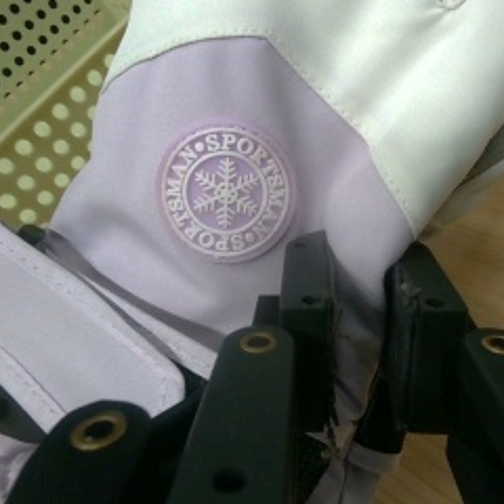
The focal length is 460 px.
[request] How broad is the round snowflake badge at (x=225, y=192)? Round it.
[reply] 1 in
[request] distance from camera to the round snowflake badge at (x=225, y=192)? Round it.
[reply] 4 in
